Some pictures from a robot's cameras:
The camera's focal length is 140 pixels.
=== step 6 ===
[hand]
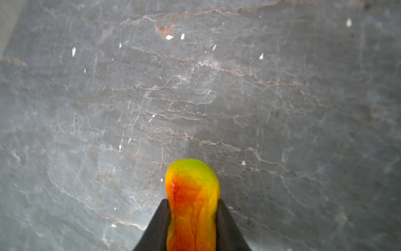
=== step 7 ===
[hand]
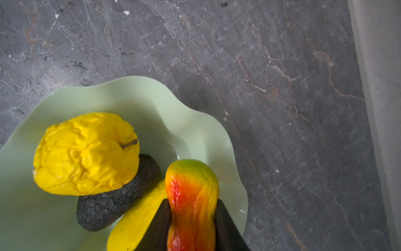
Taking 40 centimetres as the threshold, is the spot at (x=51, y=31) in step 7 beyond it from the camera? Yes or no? No.
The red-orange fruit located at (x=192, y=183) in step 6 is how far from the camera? 8.3 centimetres or so.
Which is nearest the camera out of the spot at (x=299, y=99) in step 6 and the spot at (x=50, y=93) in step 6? I'd say the spot at (x=299, y=99) in step 6.
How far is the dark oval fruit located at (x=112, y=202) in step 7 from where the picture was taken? Around 13.5 centimetres.
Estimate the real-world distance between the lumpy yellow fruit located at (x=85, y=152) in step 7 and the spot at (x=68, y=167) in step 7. I'd say 1.4 centimetres.
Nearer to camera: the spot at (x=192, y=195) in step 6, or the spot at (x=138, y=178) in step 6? The spot at (x=192, y=195) in step 6 is nearer the lens.
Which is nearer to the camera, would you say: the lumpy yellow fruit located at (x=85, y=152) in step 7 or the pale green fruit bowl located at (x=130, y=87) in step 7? The closer one is the lumpy yellow fruit.
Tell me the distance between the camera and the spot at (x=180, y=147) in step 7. 17.1 centimetres or so.
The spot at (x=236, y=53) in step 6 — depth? I'd say 11.4 centimetres.
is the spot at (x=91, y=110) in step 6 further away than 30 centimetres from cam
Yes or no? No.
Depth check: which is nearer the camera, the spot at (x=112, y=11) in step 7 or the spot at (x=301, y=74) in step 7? The spot at (x=112, y=11) in step 7 is in front.
